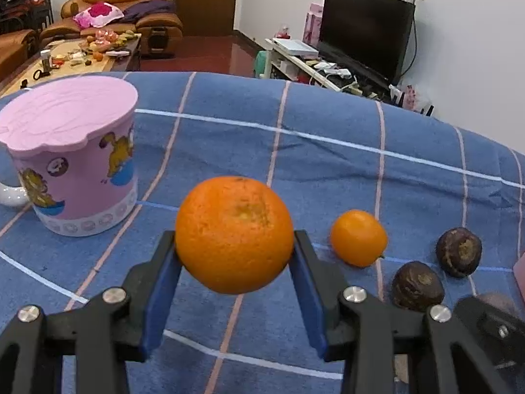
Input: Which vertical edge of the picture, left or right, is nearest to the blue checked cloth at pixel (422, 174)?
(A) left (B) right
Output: (B) right
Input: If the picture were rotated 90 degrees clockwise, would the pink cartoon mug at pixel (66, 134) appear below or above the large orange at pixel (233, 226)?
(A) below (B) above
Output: (B) above
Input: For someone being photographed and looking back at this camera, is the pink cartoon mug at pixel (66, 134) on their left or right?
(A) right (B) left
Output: (A) right
